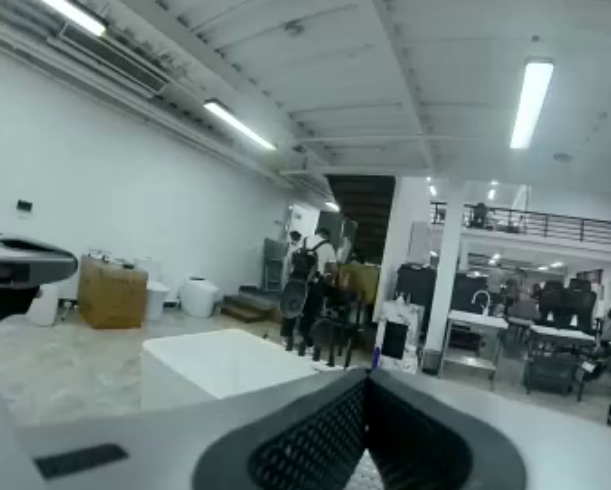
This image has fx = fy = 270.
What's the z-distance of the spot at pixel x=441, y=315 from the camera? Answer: From the lens, the spot at pixel x=441, y=315 is about 117.4 inches away.
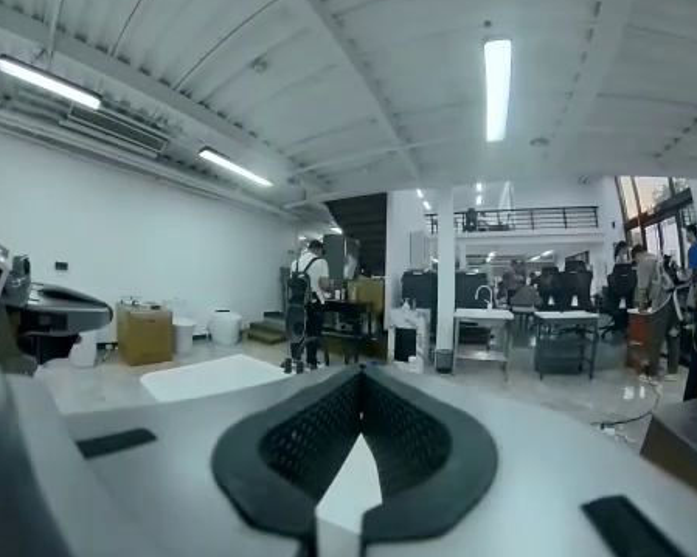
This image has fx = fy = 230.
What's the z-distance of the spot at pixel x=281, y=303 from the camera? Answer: From the lens, the spot at pixel x=281, y=303 is about 194.5 inches away.
